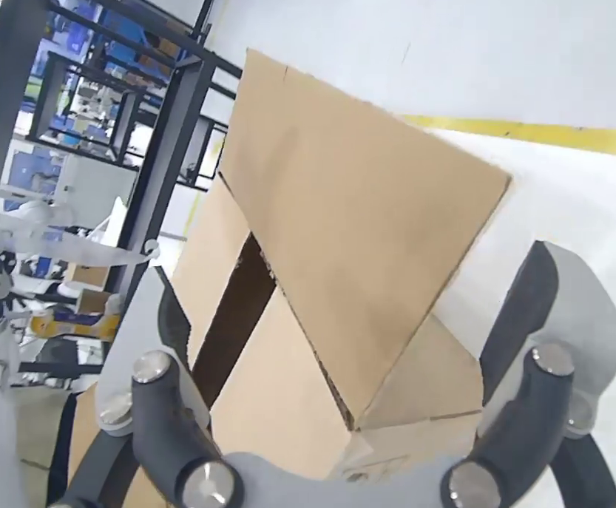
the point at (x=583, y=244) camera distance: 21.6 centimetres.
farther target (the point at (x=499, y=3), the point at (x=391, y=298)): The point at (x=499, y=3).
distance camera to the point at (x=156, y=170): 102.1 centimetres.
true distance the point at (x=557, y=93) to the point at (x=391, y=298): 100.5 centimetres.
